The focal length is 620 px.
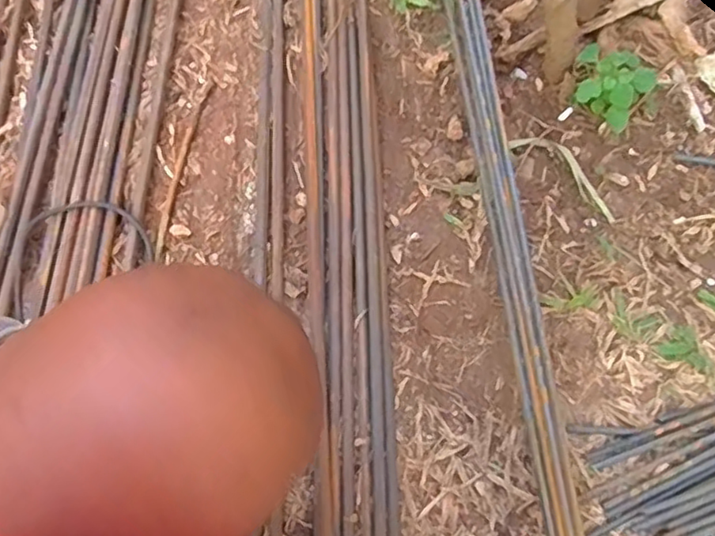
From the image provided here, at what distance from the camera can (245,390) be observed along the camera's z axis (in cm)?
20.5

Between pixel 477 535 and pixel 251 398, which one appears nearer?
pixel 251 398

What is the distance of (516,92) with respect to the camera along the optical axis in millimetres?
820

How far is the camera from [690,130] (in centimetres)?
78.2

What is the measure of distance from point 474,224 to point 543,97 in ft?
0.73

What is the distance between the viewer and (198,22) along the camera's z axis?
2.732 feet

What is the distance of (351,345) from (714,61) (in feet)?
1.92

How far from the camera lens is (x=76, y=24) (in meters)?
0.83

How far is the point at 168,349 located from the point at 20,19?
2.777 feet

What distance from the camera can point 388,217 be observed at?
0.73 meters

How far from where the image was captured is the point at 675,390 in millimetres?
653

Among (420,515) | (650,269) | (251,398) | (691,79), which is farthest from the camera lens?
(691,79)

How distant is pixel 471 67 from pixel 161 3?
1.409 feet

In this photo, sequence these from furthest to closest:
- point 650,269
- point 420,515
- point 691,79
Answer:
point 691,79
point 650,269
point 420,515

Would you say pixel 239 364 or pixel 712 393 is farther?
pixel 712 393

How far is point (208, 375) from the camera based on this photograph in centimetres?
20.0

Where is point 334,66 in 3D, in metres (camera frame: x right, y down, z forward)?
(-0.030, -0.260, 0.800)

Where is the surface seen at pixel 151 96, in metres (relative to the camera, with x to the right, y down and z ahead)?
(-0.261, -0.218, 0.790)

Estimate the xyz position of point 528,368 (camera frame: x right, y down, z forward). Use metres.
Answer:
(0.164, 0.096, 0.593)

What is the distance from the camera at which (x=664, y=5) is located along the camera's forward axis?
81.5 centimetres

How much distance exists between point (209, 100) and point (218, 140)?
6.1 cm

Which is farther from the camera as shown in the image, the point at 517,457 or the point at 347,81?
the point at 347,81

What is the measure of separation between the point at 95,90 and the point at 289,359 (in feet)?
2.24
